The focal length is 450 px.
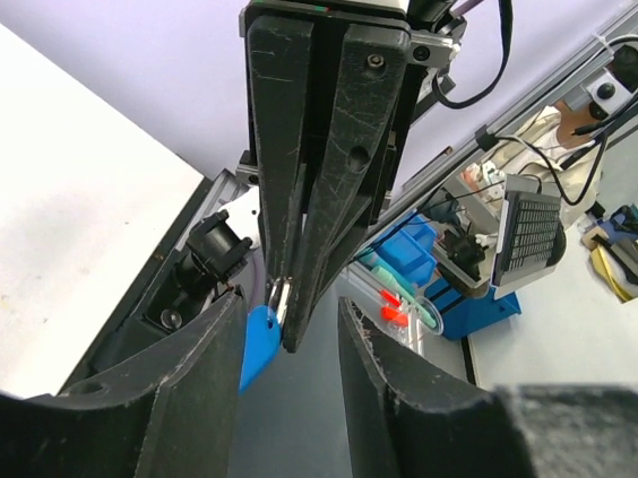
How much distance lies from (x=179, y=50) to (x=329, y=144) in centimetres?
70.3

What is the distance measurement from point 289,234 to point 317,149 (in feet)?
0.127

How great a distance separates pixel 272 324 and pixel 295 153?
0.065 meters

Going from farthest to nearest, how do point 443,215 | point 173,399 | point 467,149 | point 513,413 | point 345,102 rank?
point 443,215
point 467,149
point 345,102
point 173,399
point 513,413

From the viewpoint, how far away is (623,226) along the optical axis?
2600 mm

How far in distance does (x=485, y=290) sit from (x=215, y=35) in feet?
4.238

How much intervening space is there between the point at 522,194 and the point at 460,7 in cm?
28.5

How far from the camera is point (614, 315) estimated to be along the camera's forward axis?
230.3 centimetres

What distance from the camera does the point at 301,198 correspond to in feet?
0.584

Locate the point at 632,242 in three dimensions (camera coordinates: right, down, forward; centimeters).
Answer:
(173.8, 1.9, 249.6)

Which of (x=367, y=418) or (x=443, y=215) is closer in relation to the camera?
(x=367, y=418)

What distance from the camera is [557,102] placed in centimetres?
69.8

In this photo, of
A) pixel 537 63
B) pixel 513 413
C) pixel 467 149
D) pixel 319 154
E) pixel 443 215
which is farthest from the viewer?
pixel 443 215

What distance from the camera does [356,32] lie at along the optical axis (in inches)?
5.93

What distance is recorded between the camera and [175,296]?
0.620 m

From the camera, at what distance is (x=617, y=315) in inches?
90.50

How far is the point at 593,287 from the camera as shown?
2.481 metres

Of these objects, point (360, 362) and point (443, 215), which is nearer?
point (360, 362)

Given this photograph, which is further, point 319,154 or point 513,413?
point 319,154

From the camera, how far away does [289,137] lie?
0.543 ft

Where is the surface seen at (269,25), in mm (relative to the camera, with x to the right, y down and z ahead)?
(-17, -72, 150)

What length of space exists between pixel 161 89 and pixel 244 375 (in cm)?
76.8

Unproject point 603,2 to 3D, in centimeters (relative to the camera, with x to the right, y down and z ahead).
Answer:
(39.3, -32.6, 63.1)
